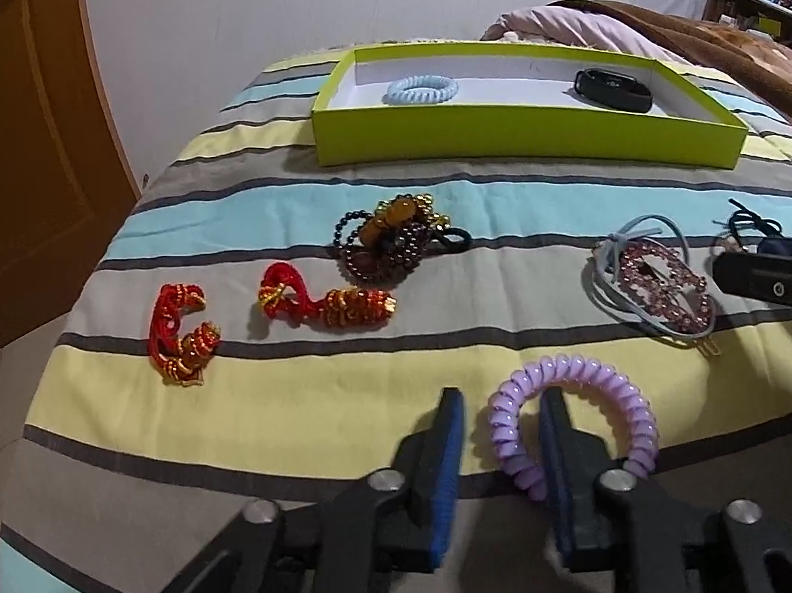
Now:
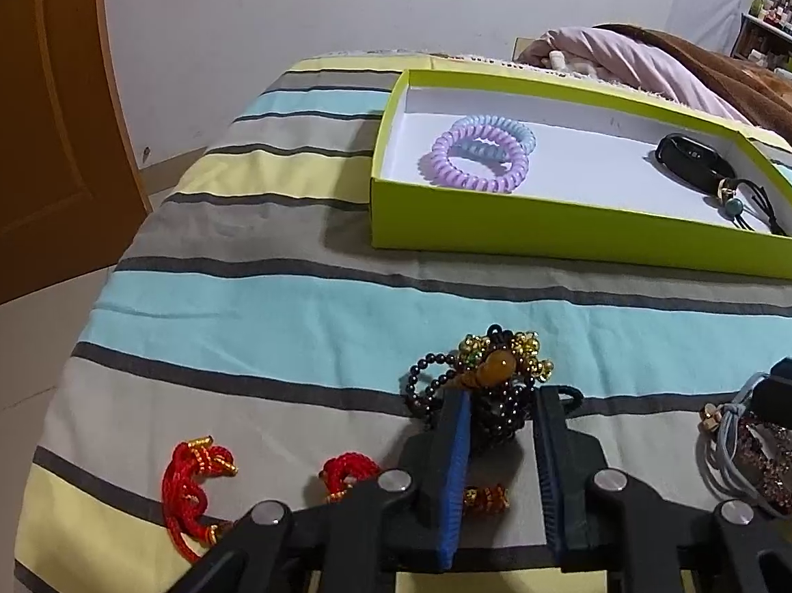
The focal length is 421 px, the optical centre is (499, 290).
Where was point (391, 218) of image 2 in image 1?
[330, 136]
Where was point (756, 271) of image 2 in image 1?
[659, 156]
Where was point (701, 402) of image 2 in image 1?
[589, 241]
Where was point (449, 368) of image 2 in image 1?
[364, 220]
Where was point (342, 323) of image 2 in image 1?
[293, 210]
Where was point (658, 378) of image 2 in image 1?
[544, 224]
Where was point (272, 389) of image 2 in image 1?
[239, 254]
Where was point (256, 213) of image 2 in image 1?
[236, 160]
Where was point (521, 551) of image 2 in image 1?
[407, 337]
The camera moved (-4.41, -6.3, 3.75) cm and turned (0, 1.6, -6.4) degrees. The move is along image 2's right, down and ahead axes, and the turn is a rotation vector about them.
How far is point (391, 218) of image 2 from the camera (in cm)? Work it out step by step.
Same point in image 1: (330, 136)
Lens distortion: too large to triangulate
Estimated depth ≈ 16.3 cm
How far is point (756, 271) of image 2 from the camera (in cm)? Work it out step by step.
Same point in image 1: (659, 156)
Lens distortion: too large to triangulate
Estimated depth ≈ 21.0 cm
